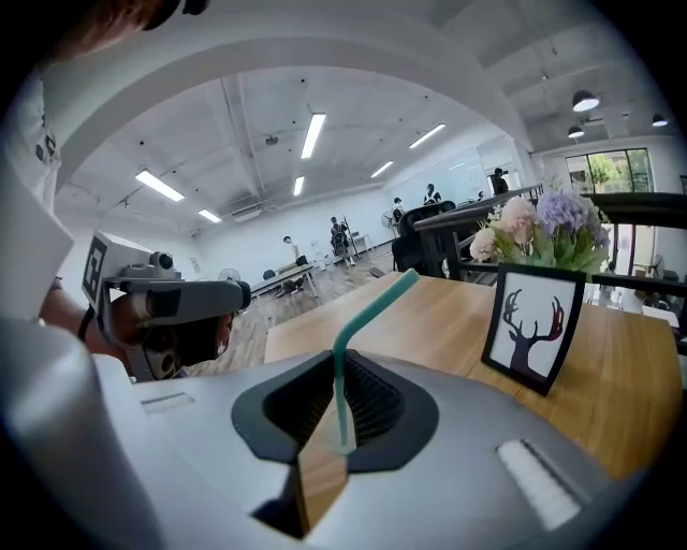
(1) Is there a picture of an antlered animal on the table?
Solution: Yes, in a black frame.
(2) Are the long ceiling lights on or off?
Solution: They're on.
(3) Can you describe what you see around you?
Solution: I'm looking into a big white room with a wooden floor and strip lights on the ceiling, with a bent teal straw at my gripper in the foreground. A wooden table beside me holds a framed deer picture with pink and purple flowers behind it. Another gripper-like device is on the left, and there are desks and a few people or figures in the background.
(4) Which would the camera see as farther away: the spot at pixel (286, 309) or the straw @ (340, 365)?
Solution: the spot at pixel (286, 309)
